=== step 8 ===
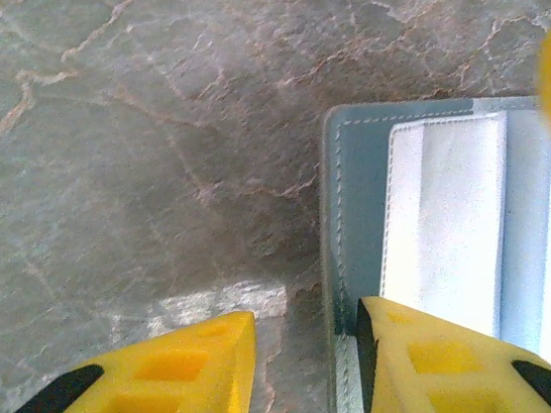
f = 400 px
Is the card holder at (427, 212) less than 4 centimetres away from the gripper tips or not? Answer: No.
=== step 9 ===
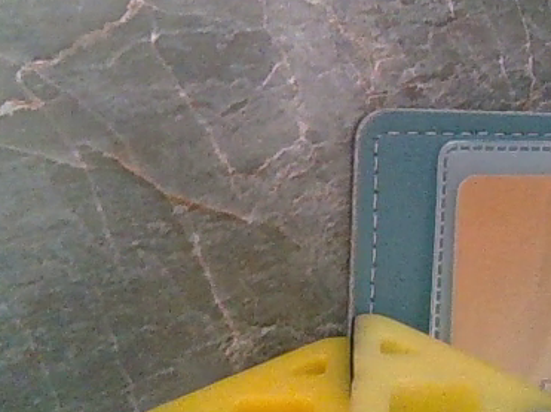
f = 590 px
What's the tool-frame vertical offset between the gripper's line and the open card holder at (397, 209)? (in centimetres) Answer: up 2.0
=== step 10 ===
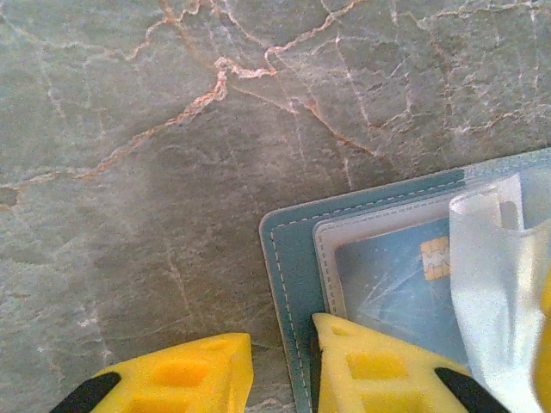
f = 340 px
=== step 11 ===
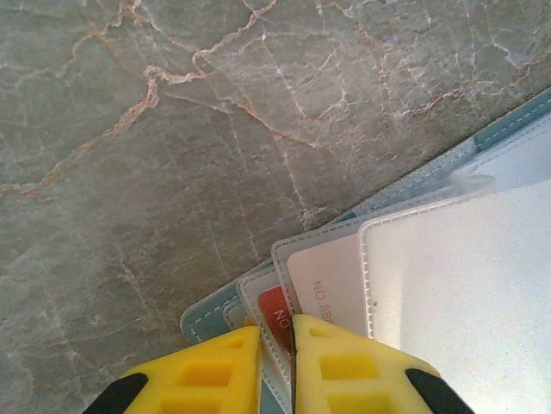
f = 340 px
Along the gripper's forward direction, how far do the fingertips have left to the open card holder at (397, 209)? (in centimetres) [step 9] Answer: 1.2
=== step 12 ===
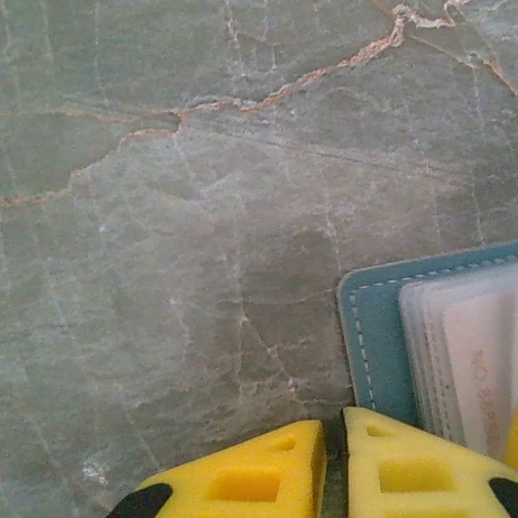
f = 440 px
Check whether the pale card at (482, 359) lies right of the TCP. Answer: Yes.
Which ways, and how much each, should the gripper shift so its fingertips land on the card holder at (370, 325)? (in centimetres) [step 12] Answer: right 0.8, up 1.9 and forward 1.2
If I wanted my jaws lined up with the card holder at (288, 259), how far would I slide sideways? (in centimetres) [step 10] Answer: right 0.3
